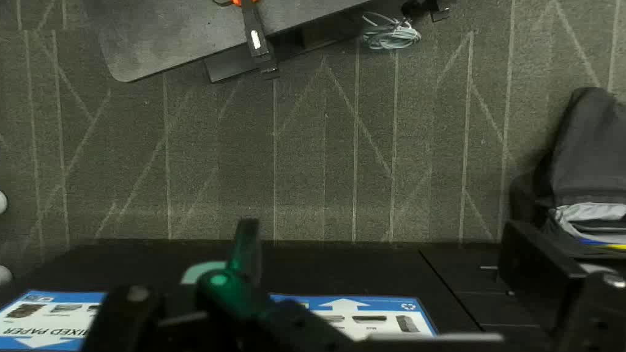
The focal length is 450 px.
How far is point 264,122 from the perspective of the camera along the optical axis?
1.270m

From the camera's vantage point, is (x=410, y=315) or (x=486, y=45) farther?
(x=486, y=45)

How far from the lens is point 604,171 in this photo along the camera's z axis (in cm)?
117.6

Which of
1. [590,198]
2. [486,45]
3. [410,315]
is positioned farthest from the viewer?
[486,45]

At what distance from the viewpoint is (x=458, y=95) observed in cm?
125.9

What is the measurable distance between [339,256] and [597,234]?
2.016ft

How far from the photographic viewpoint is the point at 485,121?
127.0 centimetres

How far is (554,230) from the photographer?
1126 mm

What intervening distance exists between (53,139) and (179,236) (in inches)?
18.17

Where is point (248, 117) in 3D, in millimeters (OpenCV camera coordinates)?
(-183, -168, 1268)

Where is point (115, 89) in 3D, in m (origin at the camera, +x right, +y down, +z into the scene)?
(-0.564, -0.247, 1.258)

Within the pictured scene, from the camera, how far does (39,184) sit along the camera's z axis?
4.264 feet

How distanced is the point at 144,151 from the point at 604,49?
1302 millimetres

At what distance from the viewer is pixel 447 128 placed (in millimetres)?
1273

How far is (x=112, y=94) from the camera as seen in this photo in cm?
126.0

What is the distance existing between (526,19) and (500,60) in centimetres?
12.3

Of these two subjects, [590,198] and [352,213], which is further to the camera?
[352,213]

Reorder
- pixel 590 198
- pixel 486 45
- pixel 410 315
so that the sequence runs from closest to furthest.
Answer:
pixel 410 315 → pixel 590 198 → pixel 486 45

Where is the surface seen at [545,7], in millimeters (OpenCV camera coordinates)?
(619, -452, 1220)

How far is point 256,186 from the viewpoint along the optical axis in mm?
1300

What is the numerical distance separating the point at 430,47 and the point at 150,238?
0.974m

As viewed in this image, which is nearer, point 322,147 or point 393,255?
point 393,255

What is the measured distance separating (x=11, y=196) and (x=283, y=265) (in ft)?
2.869
